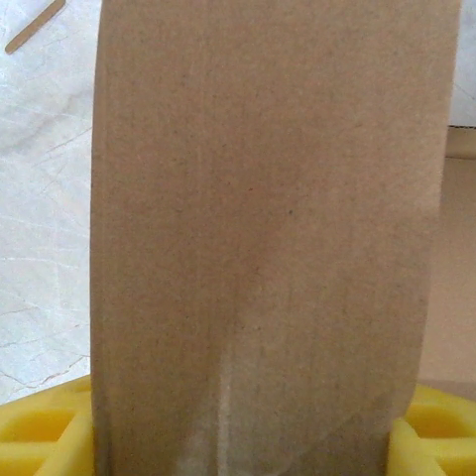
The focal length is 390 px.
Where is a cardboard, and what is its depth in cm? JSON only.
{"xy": [270, 133], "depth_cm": 5.5}
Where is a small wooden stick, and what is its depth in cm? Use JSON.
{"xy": [41, 20], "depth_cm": 19.4}
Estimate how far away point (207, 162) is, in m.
0.056
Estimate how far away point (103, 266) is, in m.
0.058
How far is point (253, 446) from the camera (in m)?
0.061
